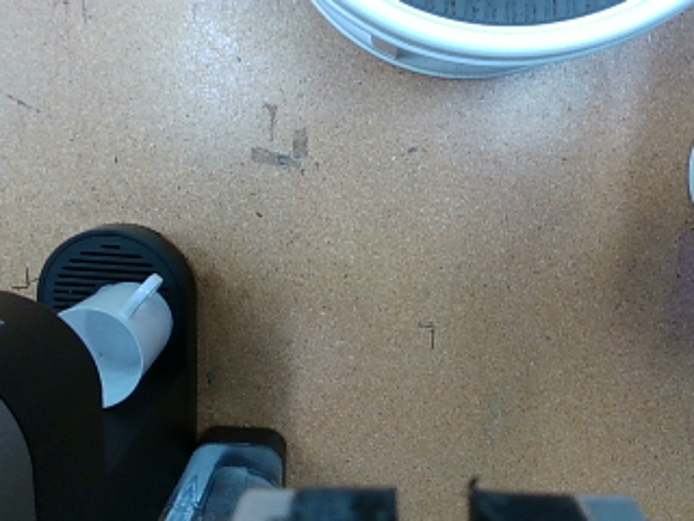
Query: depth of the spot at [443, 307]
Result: ~55.2 centimetres
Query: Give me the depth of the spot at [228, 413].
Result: ~57.9 centimetres
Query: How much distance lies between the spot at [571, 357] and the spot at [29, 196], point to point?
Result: ~46.4 centimetres
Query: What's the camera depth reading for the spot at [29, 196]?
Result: ~53.9 centimetres
